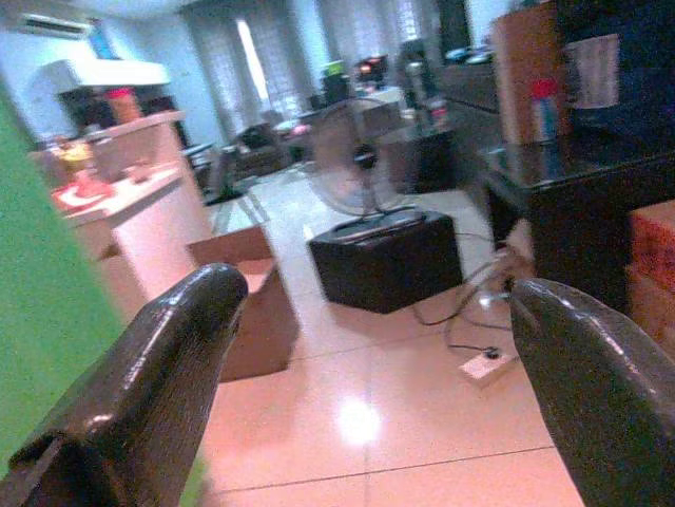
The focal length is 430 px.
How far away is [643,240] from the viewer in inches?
33.02

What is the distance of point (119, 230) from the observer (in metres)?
1.124

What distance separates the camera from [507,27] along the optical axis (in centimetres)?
104.5

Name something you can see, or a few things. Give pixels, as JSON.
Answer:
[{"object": "fan", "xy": [357, 158]}]

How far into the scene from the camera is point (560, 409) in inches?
3.18

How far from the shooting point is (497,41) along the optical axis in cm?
108.6

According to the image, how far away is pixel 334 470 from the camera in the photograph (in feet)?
3.143

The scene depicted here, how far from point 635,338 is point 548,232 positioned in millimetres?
925

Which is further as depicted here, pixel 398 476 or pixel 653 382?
pixel 398 476

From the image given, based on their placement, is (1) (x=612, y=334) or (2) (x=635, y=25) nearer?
(1) (x=612, y=334)

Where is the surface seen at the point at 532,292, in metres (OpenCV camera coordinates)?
(0.042, 0.008, 0.092)

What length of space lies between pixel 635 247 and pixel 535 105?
0.445 m

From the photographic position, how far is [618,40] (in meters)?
0.924

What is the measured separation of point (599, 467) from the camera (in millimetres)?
69

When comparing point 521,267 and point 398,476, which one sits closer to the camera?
point 398,476

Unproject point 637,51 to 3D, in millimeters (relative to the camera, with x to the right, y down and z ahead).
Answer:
(656, -451, 929)

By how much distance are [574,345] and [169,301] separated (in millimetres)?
73
